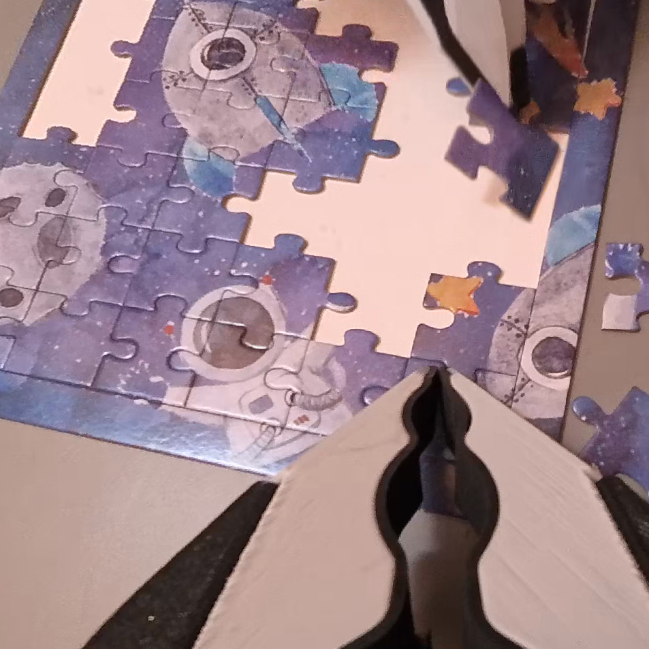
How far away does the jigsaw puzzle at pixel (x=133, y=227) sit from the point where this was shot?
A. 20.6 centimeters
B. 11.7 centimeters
A
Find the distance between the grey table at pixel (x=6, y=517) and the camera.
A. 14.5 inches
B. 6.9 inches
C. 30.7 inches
B
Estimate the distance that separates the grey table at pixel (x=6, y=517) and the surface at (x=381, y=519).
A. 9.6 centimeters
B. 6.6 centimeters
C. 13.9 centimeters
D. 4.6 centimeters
C
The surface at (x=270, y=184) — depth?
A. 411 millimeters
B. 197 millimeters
B
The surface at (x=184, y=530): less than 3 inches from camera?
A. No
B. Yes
A
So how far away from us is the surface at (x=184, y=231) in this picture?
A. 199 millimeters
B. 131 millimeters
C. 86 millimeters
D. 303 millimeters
A
